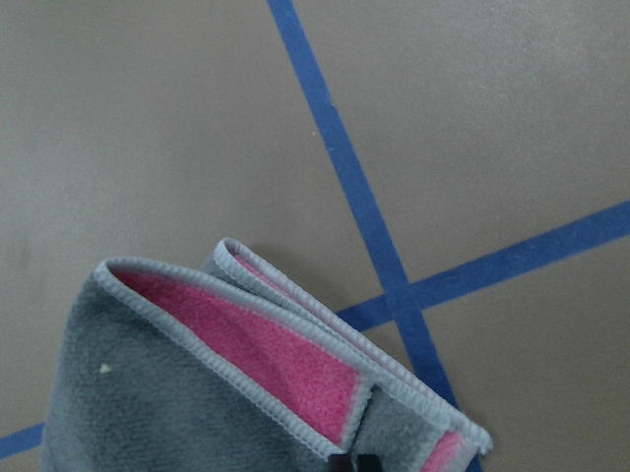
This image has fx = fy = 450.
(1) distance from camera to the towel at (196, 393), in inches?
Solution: The camera sees the towel at (196, 393) at a depth of 6.2 in.
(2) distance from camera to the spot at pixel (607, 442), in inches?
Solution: The camera sees the spot at pixel (607, 442) at a depth of 5.4 in.
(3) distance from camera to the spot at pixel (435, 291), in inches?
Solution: The camera sees the spot at pixel (435, 291) at a depth of 6.3 in.
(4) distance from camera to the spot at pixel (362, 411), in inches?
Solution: The camera sees the spot at pixel (362, 411) at a depth of 6.0 in.
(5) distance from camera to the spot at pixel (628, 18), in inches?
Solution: The camera sees the spot at pixel (628, 18) at a depth of 5.9 in.
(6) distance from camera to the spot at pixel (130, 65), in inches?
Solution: The camera sees the spot at pixel (130, 65) at a depth of 8.9 in.
